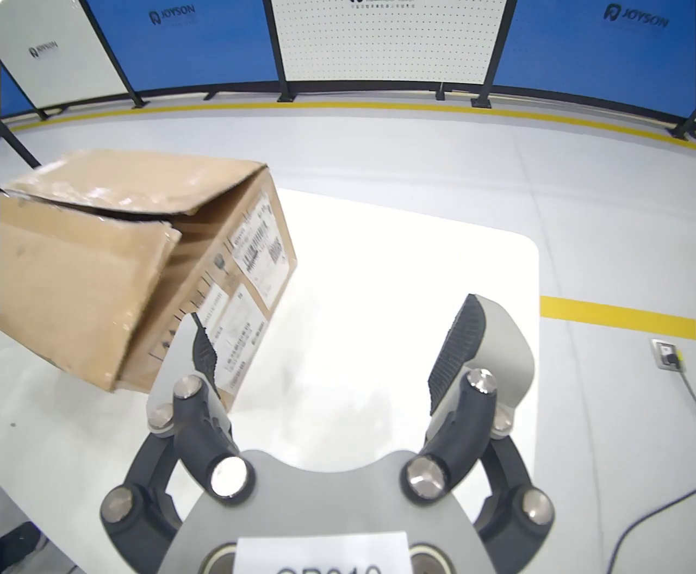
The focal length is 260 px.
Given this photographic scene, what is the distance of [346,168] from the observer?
1.53 metres

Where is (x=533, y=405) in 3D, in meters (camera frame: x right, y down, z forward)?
(0.210, 0.131, 0.280)

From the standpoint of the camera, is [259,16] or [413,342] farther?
[259,16]

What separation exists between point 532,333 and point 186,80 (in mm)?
2896

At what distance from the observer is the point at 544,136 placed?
162.5cm

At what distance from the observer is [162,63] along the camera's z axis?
192.6 centimetres

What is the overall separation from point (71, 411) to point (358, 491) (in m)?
0.44

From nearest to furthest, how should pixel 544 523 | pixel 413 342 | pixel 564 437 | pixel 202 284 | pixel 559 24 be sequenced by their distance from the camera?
pixel 544 523 < pixel 202 284 < pixel 413 342 < pixel 564 437 < pixel 559 24

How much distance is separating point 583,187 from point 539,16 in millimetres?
1084

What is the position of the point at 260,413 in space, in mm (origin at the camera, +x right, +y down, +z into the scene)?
(-92, 146, 300)

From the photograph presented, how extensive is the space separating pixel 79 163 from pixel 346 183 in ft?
4.16

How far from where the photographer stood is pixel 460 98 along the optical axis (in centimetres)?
187.9

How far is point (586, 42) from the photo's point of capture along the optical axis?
1411 mm

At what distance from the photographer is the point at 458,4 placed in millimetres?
1422

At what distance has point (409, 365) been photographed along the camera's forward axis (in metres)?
0.31

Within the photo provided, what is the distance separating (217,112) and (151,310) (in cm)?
240.7

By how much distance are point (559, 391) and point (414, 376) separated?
0.84 metres

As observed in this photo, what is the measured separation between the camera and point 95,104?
215.5 centimetres

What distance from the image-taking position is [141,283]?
7.68 inches

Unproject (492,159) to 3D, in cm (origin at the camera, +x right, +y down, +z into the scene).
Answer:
(89.7, -74.6, 151.6)

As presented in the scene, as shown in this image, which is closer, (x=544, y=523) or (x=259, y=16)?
(x=544, y=523)

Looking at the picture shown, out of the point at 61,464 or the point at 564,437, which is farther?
the point at 564,437

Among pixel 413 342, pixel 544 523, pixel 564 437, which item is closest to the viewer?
pixel 544 523
